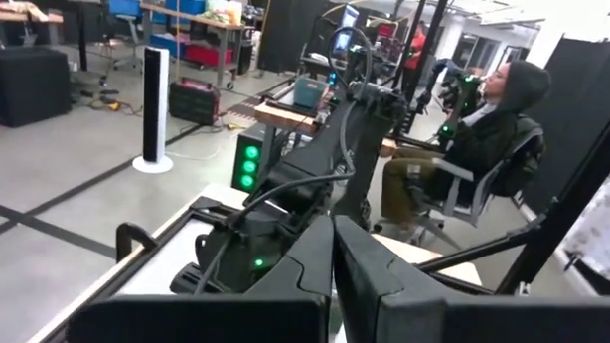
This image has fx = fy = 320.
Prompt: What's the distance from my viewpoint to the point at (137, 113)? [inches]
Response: 144.2 in.

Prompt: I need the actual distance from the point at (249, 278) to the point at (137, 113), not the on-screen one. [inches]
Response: 154.0 in.

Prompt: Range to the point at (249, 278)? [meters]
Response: 0.304 m.

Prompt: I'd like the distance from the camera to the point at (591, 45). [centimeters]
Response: 316.8 cm.

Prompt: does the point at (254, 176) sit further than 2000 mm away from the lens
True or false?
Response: True.

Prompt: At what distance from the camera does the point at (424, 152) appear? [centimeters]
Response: 186.1 cm.

